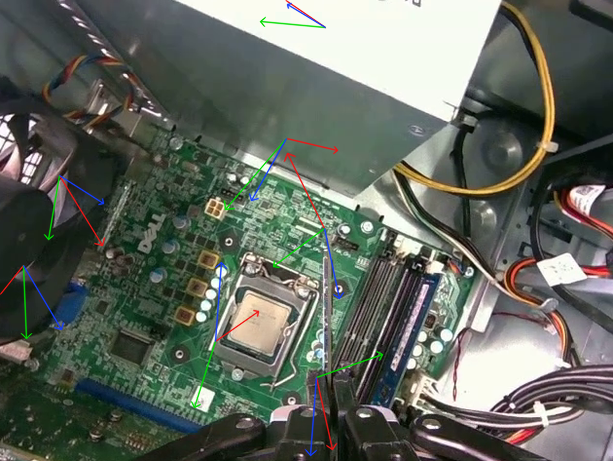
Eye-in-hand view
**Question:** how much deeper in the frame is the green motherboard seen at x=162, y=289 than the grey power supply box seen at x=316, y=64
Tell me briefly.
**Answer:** About 5.1 inches.

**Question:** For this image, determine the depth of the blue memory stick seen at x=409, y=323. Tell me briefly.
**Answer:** Approximately 8.9 inches.

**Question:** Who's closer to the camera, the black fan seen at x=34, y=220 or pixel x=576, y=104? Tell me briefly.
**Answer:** It looks like the black fan seen at x=34, y=220 is nearer.

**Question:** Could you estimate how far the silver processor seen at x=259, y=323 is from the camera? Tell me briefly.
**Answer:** Around 9.2 inches.

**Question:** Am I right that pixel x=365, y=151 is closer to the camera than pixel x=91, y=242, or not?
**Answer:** yes

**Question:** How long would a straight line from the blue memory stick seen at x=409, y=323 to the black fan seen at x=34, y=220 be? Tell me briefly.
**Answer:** Roughly 7.6 inches.

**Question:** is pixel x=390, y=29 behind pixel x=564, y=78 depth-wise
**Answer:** no

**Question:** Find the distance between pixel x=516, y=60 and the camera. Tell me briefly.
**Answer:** It's about 8.4 inches away.

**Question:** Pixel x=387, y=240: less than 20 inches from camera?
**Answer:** yes

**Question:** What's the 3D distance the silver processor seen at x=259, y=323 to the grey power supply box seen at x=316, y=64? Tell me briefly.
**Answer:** ~6.5 inches

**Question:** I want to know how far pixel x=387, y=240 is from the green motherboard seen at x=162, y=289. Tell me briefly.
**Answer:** 5.7 inches

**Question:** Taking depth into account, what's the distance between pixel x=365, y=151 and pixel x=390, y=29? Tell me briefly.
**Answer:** Best guess: 2.2 inches.

